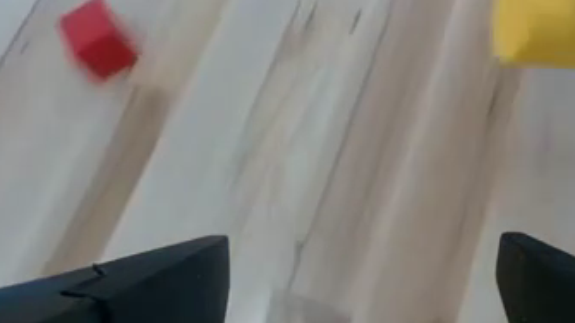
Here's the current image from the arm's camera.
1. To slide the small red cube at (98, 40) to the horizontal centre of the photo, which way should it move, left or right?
right
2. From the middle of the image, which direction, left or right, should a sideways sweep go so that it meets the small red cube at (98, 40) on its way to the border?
left
